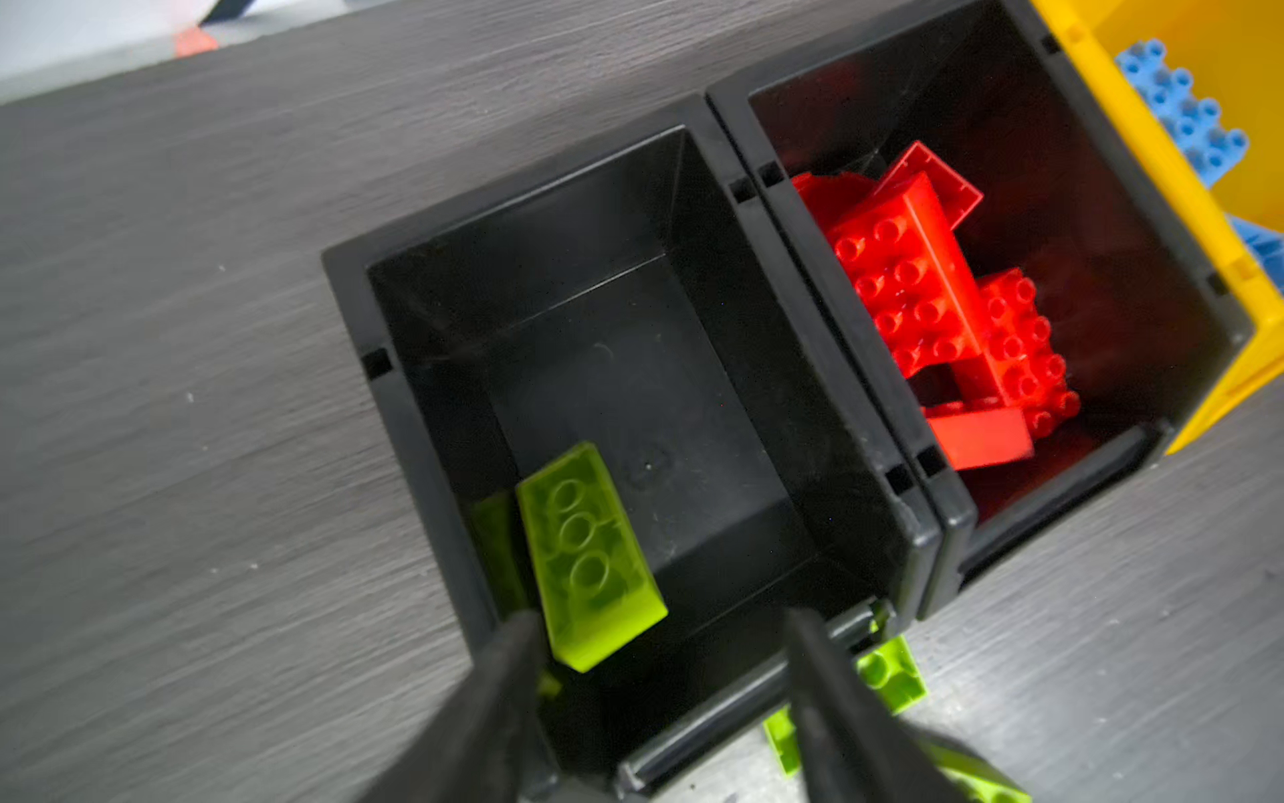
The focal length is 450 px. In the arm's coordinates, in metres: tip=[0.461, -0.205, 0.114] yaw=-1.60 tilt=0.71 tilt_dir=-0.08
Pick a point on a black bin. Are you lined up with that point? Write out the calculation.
Black bin: pixel (595, 302)
Going straight down, the gripper lands at: (647, 613)
Gap right in the picture: about -0.021 m
Gap up in the picture: about 0.110 m
Picture right, in the arm's axes = (cos(yaw), sin(yaw)) = (cos(-1.60), sin(-1.60)) = (-0.029, -1.000)
Picture up, in the arm's axes = (-sin(yaw), cos(yaw)) = (1.000, -0.029)
Move = gap right * picture right + gap up * picture up = -0.021 * (-0.029, -1.000) + 0.110 * (1.000, -0.029) = (0.111, 0.018) m
New position = tip + move = (0.461, -0.205) + (0.111, 0.018) = (0.572, -0.187) m
Length of the move = sqrt(0.111^2 + 0.018^2) = 0.112 m
Lined up (within 0.02 m)? 0.112 >= 0.02, so no
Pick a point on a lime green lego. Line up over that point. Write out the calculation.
Lime green lego: pixel (885, 667)
Going straight down, the gripper lands at: (647, 613)
Gap right in the picture: about 0.094 m
Gap up in the picture: about -0.031 m
Picture right, in the arm's axes = (cos(yaw), sin(yaw)) = (cos(-1.60), sin(-1.60)) = (-0.029, -1.000)
Picture up, in the arm's axes = (-sin(yaw), cos(yaw)) = (1.000, -0.029)
Move = gap right * picture right + gap up * picture up = 0.094 * (-0.029, -1.000) + (-0.031) * (1.000, -0.029) = (-0.034, -0.093) m
New position = tip + move = (0.461, -0.205) + (-0.034, -0.093) = (0.427, -0.298) m
Length of the move = sqrt((-0.034)^2 + (-0.093)^2) = 0.099 m
Lined up before moving (within 0.02 m)? 0.099 >= 0.02, so no
